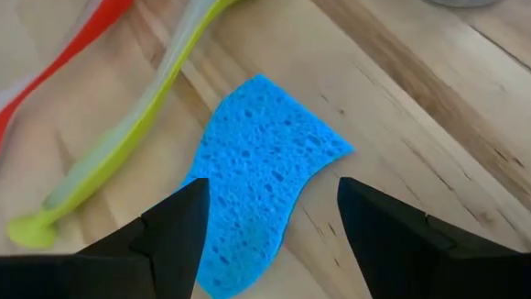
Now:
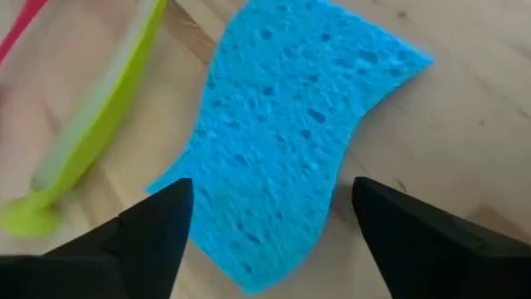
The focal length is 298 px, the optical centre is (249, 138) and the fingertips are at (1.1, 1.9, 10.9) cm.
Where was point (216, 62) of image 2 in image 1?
[210, 127]
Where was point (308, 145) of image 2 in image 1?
[269, 195]
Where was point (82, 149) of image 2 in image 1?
[95, 177]
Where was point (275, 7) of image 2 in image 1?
[255, 96]
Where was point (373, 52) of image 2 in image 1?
[317, 138]
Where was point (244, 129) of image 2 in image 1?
[226, 179]
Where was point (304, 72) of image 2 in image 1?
[271, 144]
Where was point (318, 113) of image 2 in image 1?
[278, 174]
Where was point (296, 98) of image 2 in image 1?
[264, 161]
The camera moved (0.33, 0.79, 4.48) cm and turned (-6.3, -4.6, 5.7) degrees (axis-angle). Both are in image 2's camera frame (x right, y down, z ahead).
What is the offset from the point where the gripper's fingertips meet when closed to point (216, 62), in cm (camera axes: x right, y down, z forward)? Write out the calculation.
Match in image 1: (210, 127)
Lens distortion: small
With the camera's turn undone = (210, 127) rotated by (6.3, 4.6, -5.7) degrees = (231, 97)
Disparity in y = 97 - 62 = 35 px
Pixels from centre = 97 - 138 = -41 px
Depth = (focal length × move down - pixels from centre × move ahead) / disparity = (298 × 0.79 - (-41) × 4.48) / 35 = (235.42 - (-183.68)) / 35 = 419.1 / 35 = 12.0 cm
Right of the camera = (x - centre x) × depth / focal length = (216 - 249) × 12.0 / 298 = -1.3 cm
Down from the camera = (y - centre y) × depth / focal length = (62 - 138) × 12.0 / 298 = -3.1 cm
From the fingertips = (right, down, depth) - fingertips = (-1.3, -3.1, 12.0) - (1.1, 1.9, 10.9) = (-2.4, -5.0, 1.1) cm
Between the fingers? no
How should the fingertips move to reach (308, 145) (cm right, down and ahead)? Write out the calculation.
Match in image 1: (269, 195)
Lens distortion: small, but the point shifts too little to triangulate reliably
Estimated depth ≈ 10.3 cm
Right of the camera = (x - centre x) × depth / focal length = (308 - 249) × 10.3 / 298 = 2.0 cm
Down from the camera = (y - centre y) × depth / focal length = (145 - 138) × 10.3 / 298 = 0.2 cm
From the fingertips = (right, down, depth) - fingertips = (2.0, 0.2, 10.3) - (1.1, 1.9, 10.9) = (0.9, -1.7, -0.6) cm
Between the fingers? maybe
